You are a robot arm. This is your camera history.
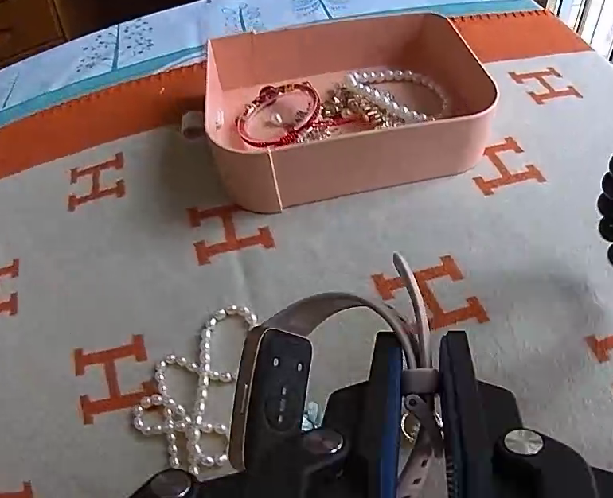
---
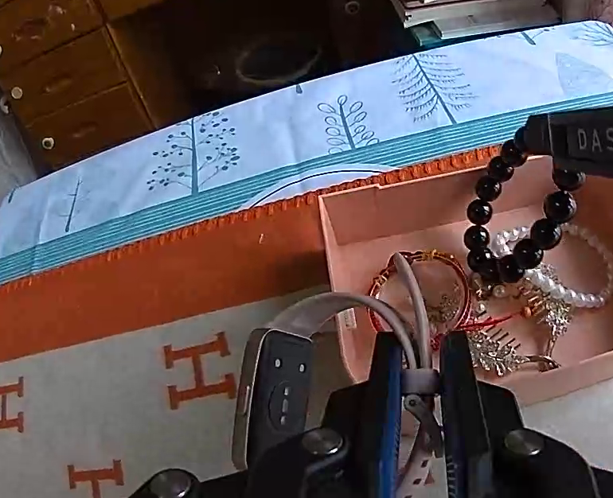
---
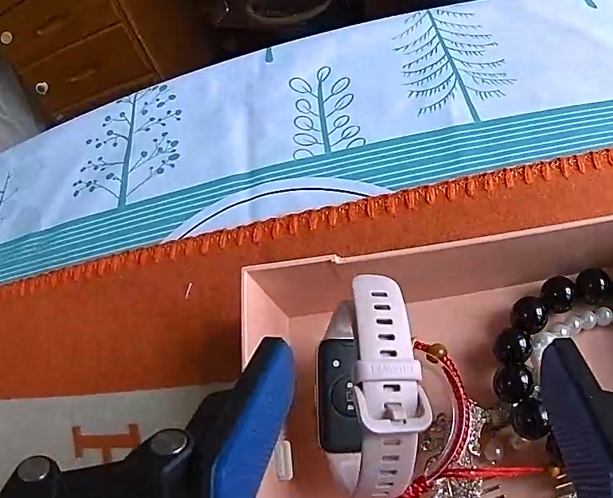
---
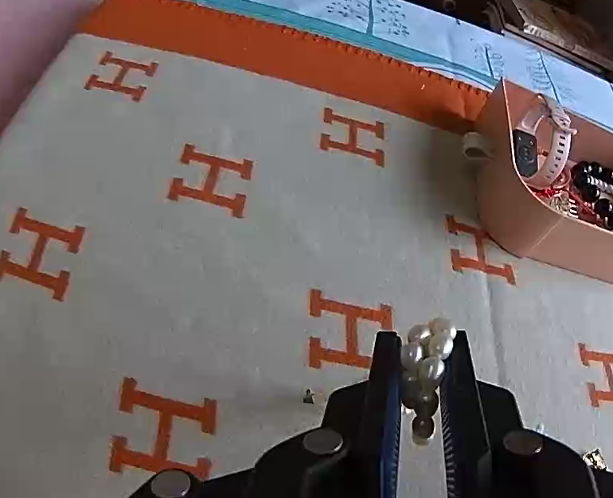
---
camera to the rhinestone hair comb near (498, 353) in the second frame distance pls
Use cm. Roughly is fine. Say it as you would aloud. twenty-four centimetres
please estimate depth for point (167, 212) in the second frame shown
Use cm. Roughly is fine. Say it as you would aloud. thirty-seven centimetres
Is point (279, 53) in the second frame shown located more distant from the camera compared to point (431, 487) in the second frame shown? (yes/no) yes
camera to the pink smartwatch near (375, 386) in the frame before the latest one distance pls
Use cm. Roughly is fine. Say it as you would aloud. thirteen centimetres
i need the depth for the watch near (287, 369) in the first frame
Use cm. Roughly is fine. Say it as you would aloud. thirteen centimetres
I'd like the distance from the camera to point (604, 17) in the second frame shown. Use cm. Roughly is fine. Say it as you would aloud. fifty-six centimetres
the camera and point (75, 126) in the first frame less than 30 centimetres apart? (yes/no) no
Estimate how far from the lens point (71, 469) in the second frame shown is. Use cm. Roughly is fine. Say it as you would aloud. twenty-seven centimetres
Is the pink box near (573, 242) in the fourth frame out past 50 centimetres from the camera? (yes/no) no
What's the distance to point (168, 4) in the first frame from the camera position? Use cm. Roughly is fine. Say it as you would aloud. one hundred twenty-nine centimetres
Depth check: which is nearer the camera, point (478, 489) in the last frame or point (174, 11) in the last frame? point (478, 489) in the last frame
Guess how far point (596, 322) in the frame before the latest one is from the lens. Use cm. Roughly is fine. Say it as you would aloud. seventeen centimetres
